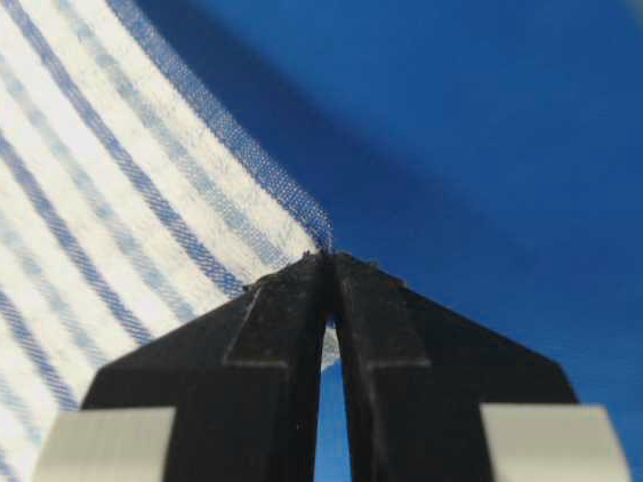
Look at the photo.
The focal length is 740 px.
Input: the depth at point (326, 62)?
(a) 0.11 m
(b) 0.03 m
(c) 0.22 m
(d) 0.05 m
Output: (c) 0.22 m
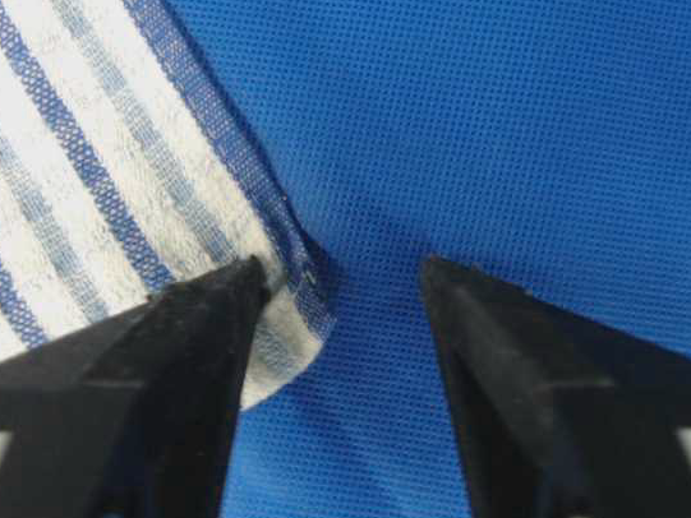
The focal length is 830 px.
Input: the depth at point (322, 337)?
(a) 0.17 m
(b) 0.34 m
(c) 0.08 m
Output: (a) 0.17 m
